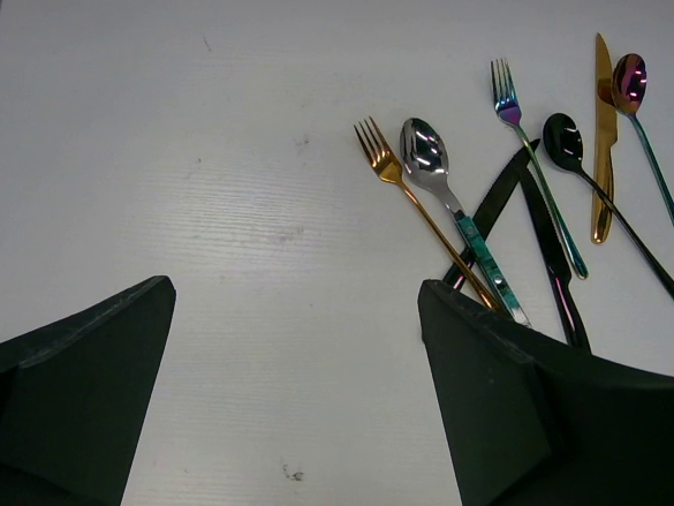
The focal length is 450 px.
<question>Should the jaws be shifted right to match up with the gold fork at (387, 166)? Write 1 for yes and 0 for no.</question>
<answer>1</answer>
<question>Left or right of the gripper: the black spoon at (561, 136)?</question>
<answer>right</answer>
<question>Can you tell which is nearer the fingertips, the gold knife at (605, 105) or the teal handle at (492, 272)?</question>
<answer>the teal handle</answer>
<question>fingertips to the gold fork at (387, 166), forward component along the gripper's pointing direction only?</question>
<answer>0.216 m</answer>
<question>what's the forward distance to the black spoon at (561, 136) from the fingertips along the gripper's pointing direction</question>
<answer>0.238 m</answer>
